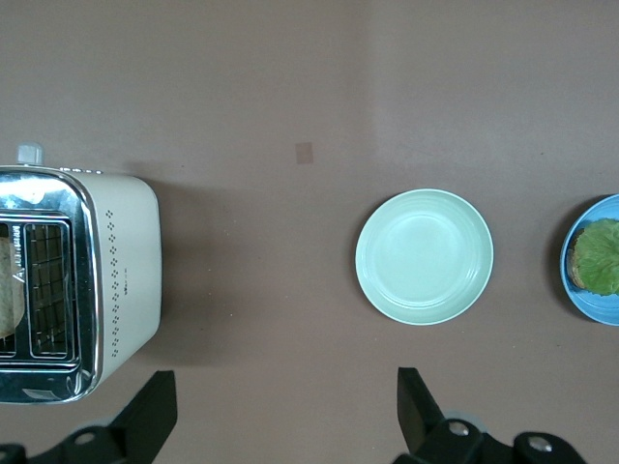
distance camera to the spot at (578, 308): 0.544 metres
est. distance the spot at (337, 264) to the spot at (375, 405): 0.234 metres
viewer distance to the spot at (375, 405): 0.585 metres
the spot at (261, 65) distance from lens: 0.527 metres
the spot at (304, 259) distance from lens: 0.559 metres
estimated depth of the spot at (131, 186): 0.474 metres
